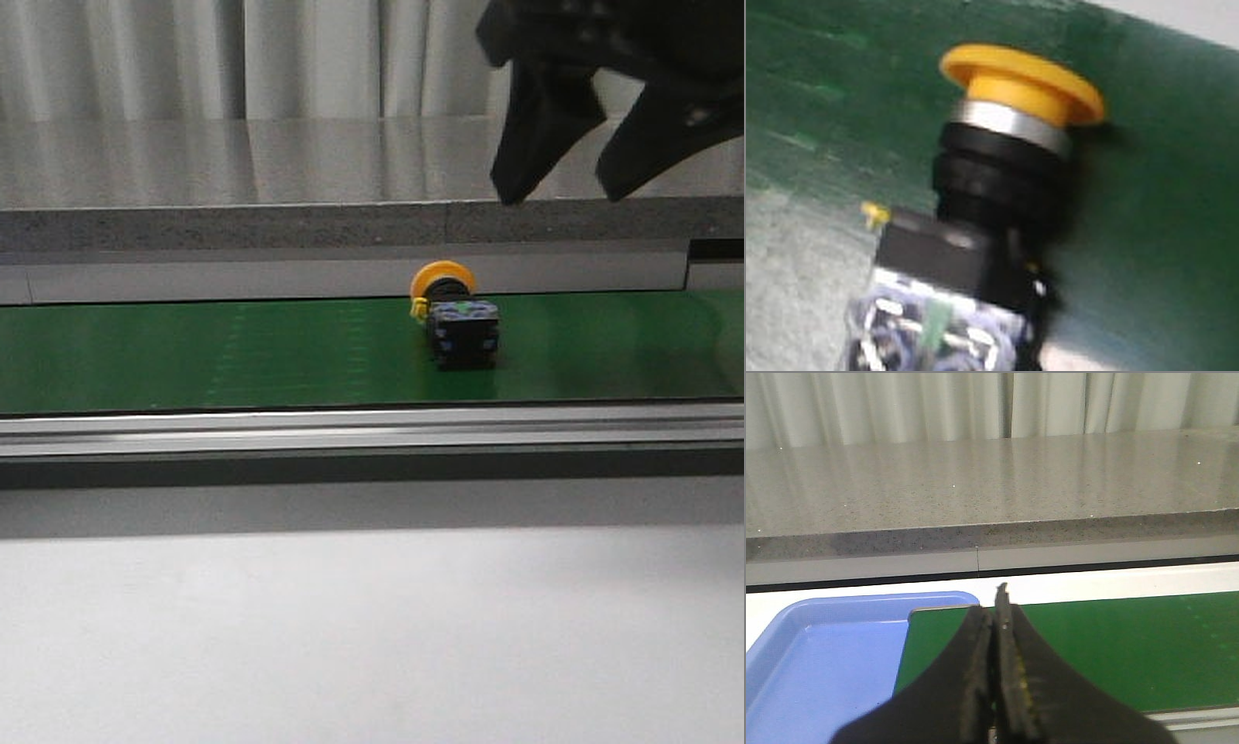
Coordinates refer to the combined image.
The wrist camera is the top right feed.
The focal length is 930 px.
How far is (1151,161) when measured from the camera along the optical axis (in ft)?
0.701

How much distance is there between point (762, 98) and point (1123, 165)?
90mm

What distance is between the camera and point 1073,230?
0.695 feet

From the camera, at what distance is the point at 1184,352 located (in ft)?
0.660

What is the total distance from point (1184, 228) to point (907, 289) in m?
0.063

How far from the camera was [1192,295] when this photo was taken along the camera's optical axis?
8.03 inches

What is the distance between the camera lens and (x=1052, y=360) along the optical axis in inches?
8.08

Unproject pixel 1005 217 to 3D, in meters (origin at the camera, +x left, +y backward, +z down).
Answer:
(-0.003, -0.202, 0.007)

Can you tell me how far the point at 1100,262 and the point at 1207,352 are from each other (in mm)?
30

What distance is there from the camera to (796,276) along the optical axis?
21.9 cm

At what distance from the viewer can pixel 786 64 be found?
0.234m

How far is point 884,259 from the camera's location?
0.650ft

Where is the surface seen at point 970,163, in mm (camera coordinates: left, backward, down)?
(5, -199, -5)

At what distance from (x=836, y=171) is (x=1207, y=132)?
8.8 centimetres
